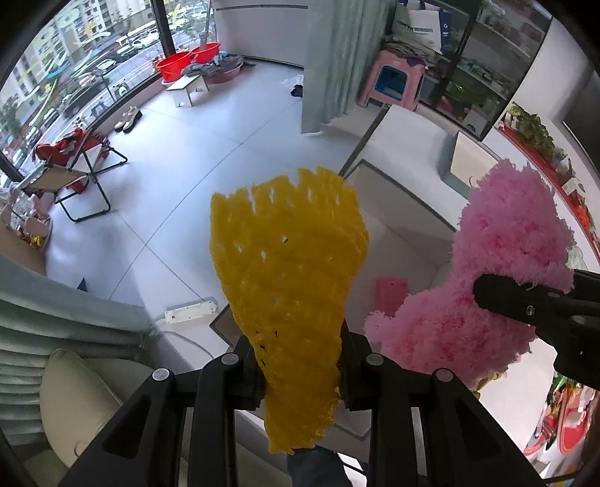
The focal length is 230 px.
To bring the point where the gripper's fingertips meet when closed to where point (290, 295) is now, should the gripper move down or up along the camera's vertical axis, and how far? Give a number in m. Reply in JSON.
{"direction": "up", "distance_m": 0.023}

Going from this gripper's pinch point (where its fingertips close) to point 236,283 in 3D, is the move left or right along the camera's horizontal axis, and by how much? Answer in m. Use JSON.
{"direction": "left", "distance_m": 0.020}

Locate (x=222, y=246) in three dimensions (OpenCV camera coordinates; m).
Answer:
(-0.025, -0.003, 0.069)

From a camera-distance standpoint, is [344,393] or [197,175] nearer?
[344,393]

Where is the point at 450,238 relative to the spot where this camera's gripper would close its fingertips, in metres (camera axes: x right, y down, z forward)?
(0.206, -0.059, 0.143)

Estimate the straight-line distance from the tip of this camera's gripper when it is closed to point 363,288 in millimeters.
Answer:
212

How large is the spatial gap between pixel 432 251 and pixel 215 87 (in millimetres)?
1914

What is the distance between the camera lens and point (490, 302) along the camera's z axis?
0.083m

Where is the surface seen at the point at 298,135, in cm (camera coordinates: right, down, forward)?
(-1.9, -67.2, 116.4)

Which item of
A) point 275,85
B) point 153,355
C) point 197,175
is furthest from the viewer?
point 275,85

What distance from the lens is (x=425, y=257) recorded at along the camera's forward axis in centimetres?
34.4

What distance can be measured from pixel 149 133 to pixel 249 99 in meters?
0.752

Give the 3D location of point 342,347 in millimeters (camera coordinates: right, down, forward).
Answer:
(16, 37, 87)

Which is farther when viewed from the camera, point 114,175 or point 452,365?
point 114,175

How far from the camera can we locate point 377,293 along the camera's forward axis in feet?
1.024

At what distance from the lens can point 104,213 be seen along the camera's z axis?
97.1 centimetres

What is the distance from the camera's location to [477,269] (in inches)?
3.58

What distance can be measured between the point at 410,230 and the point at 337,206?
0.291m

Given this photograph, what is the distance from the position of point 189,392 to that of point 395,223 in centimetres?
34.5

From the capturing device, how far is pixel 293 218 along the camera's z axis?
69 mm

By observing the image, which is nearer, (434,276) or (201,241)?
(434,276)

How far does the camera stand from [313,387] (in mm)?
74

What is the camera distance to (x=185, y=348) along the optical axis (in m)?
0.772

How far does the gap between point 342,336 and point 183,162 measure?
1.313 meters

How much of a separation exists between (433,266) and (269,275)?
354mm

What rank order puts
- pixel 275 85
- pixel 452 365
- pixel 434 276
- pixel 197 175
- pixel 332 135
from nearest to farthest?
pixel 452 365 < pixel 434 276 < pixel 197 175 < pixel 332 135 < pixel 275 85

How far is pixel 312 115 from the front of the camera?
3.371ft
